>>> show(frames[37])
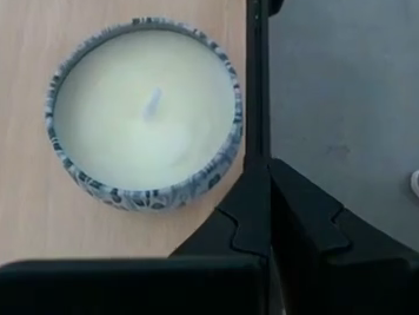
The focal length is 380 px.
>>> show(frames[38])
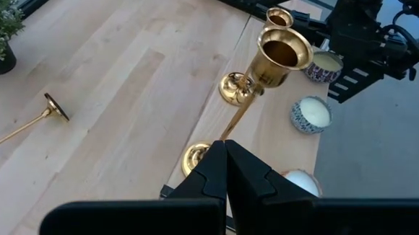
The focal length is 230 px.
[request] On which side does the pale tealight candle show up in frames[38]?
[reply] right
